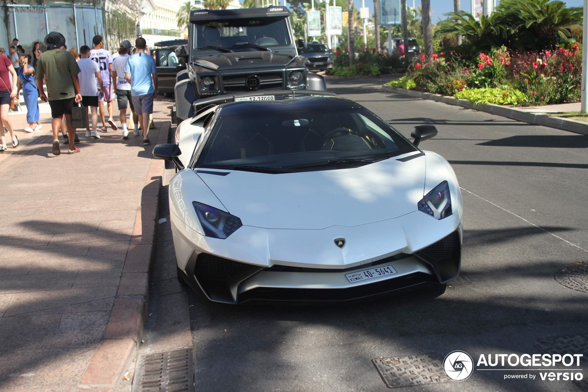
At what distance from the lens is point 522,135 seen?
9.73 metres

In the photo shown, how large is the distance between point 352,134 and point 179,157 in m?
2.30

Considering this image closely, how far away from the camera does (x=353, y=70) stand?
2900cm

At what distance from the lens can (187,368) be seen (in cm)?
292

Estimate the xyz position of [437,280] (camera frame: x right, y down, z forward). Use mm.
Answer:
(904, 529, 3293)

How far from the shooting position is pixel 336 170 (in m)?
3.83

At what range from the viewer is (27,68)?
1115 cm

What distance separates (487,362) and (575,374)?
408 millimetres

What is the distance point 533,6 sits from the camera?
1634cm

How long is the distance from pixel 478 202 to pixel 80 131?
9720mm

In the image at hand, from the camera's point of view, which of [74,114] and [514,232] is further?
[74,114]

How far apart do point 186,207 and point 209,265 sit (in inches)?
18.7

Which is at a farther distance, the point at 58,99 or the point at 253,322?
the point at 58,99

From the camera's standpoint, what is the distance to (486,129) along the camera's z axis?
10641 millimetres

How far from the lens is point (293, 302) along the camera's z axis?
3.16 metres

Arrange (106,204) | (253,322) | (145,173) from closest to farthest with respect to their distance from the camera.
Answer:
(253,322)
(106,204)
(145,173)

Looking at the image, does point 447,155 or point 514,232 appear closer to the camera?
point 514,232

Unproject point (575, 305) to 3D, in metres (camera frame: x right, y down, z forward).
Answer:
(1.76, 0.68, 3.28)

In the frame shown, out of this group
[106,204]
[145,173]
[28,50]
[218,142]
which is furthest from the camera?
[28,50]

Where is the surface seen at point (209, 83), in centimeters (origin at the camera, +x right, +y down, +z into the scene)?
(-139, -184, 861)

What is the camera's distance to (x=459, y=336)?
9.91 ft

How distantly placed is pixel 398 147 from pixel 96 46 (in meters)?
8.61

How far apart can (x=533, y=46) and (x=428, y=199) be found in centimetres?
1552
